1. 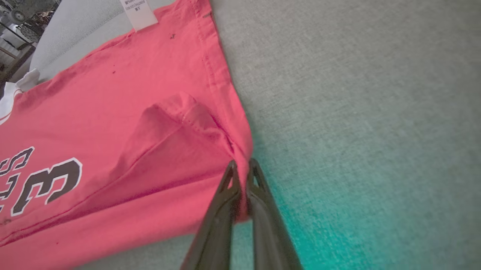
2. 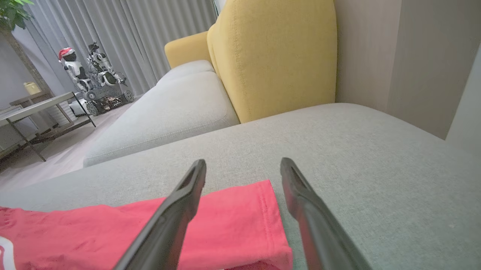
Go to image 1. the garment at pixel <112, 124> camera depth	15.9 cm
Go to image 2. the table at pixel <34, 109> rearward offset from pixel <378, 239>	137.3 cm
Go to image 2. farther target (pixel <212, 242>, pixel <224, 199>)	pixel <224, 199>
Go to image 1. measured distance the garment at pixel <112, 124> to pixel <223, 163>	11.4 cm
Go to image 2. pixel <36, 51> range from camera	270.7 cm
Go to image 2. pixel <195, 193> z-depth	8.8 cm
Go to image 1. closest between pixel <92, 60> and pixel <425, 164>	pixel <425, 164>
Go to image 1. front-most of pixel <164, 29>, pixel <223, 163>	pixel <223, 163>
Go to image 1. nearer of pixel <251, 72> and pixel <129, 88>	pixel <251, 72>
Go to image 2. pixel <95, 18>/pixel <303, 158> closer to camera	pixel <303, 158>
